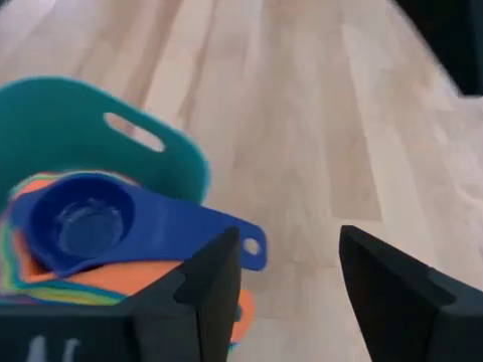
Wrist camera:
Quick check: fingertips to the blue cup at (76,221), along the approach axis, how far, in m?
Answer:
0.067 m
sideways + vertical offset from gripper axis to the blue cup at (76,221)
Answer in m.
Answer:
0.112 m to the left; 0.029 m down
